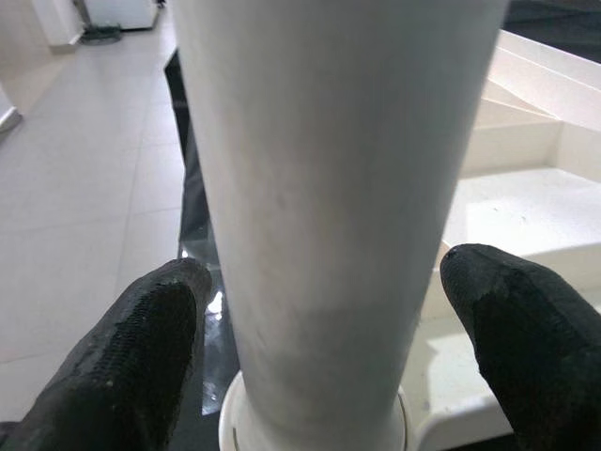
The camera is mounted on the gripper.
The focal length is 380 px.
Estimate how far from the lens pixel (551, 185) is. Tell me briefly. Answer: About 310 mm from the camera.
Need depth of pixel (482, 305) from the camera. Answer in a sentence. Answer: It's 80 mm away.
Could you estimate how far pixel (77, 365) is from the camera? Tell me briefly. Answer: Maybe 60 mm.
